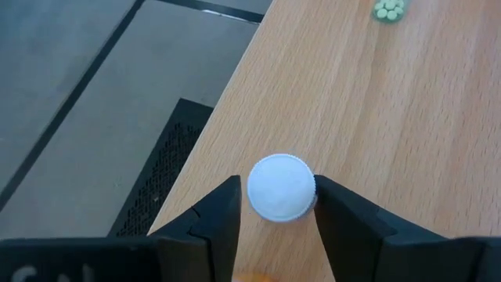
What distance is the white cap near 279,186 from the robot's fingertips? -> 1.7 cm
